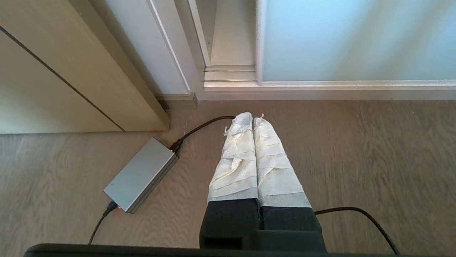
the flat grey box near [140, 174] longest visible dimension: 20.7 cm
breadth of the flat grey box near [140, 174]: 11.0 cm
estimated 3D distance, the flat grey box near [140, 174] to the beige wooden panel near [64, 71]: 32.8 cm
